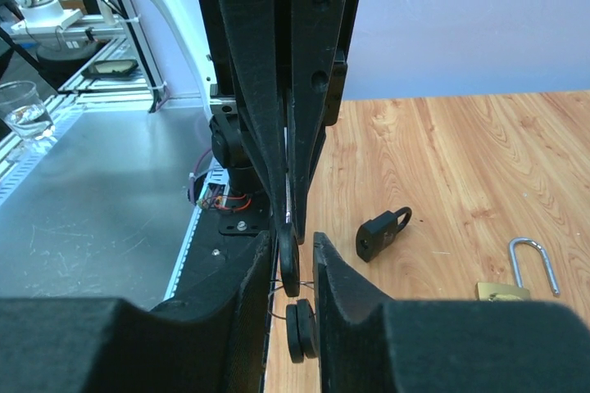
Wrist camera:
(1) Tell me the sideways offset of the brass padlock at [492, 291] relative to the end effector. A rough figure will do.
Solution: 215 millimeters to the right
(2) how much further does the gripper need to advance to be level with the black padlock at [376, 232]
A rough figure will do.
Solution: 154 millimeters
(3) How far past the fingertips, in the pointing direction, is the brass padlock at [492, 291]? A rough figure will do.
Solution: 92 millimeters
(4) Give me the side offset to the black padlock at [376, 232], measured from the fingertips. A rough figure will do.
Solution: 87 millimeters to the right
